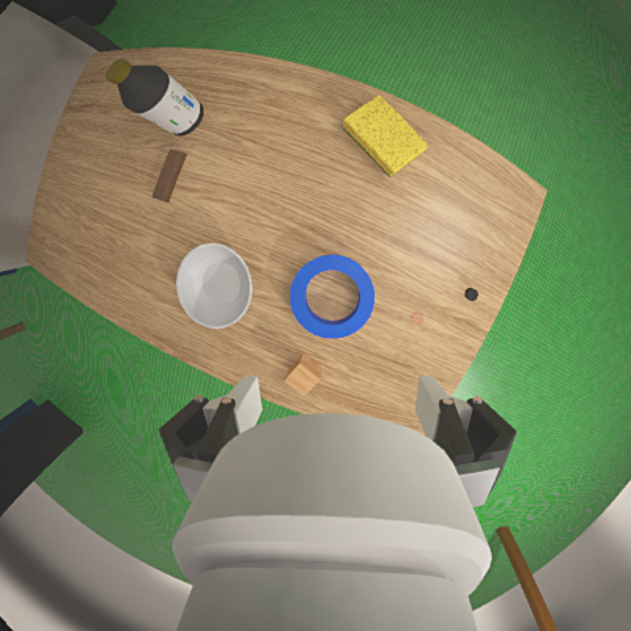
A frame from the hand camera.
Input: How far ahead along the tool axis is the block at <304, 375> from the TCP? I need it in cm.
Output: 22.6
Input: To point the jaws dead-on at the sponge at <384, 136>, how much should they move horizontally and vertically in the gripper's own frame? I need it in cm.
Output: right: 5.6, then up: 22.8
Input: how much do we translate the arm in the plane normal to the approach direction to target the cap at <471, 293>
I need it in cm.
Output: right: 19.4, then up: 1.5
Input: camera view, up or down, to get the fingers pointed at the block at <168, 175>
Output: up
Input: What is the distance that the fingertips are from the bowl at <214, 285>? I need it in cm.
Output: 32.0
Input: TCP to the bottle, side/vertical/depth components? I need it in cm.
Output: left: 22.1, then up: 28.1, then forward: 13.5
